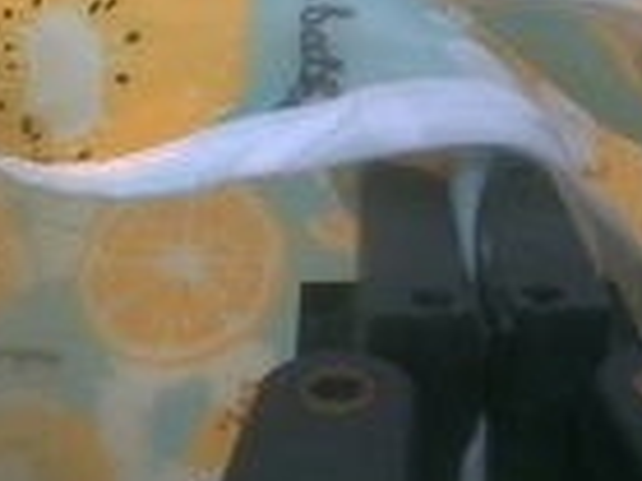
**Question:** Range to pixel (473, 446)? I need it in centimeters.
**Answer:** It's roughly 8.3 centimeters from the lens.

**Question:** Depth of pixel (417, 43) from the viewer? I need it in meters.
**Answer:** Roughly 0.122 meters.

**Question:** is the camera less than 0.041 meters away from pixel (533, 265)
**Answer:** no

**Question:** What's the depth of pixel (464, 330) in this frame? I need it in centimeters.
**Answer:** Somewhere near 8.1 centimeters.

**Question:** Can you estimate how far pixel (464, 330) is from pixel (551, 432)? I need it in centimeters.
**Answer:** 1.1 centimeters or so.

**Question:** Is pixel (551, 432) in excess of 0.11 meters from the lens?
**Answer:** no

